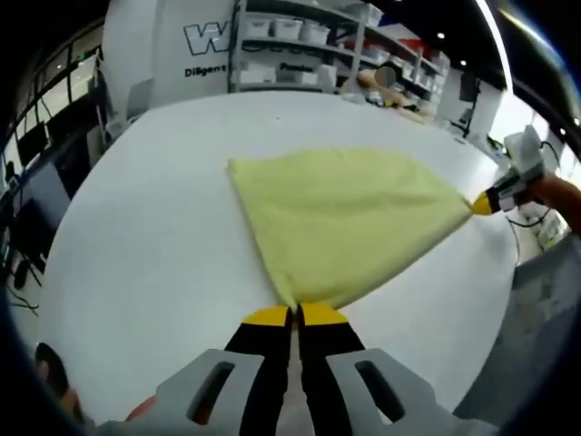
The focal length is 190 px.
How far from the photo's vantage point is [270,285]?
139mm

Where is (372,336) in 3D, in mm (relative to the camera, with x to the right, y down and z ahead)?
(57, 87, 114)

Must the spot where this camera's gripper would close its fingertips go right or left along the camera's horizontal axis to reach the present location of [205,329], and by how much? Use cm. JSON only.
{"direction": "left", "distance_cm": 5.9}

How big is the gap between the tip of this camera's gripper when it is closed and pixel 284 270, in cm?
2.2

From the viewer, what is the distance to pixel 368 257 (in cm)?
15.1

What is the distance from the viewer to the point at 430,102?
3161 millimetres

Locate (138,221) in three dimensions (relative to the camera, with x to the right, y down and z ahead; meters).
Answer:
(-0.178, 0.004, 0.167)

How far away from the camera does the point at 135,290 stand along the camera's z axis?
4.48 inches

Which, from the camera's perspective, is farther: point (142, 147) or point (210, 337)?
point (142, 147)

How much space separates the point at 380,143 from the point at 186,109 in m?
0.656

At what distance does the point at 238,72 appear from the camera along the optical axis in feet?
4.720

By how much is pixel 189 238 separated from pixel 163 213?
0.185 feet

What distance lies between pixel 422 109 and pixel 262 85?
3.493 metres

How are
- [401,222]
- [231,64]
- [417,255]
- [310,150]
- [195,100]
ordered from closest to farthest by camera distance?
1. [417,255]
2. [401,222]
3. [310,150]
4. [195,100]
5. [231,64]

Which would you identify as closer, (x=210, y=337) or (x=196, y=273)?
(x=210, y=337)

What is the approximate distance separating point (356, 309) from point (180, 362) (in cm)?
13.5

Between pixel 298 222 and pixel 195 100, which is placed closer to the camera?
pixel 298 222

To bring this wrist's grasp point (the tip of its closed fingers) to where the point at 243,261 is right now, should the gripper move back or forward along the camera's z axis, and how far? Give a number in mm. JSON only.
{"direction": "forward", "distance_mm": 29}

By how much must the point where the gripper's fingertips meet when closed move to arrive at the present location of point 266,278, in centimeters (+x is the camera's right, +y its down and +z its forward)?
(-1.9, -0.3, 1.9)

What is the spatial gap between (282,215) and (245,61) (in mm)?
2659

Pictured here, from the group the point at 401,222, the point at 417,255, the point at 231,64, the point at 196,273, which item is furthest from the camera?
the point at 231,64

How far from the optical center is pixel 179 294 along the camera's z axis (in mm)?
122

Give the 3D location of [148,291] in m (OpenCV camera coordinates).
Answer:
(-0.121, 0.061, 0.117)

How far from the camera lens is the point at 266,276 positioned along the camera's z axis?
0.474 feet

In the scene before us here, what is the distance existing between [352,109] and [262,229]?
0.748m

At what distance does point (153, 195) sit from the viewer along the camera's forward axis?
199mm

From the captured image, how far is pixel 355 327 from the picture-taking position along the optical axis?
11.9 centimetres
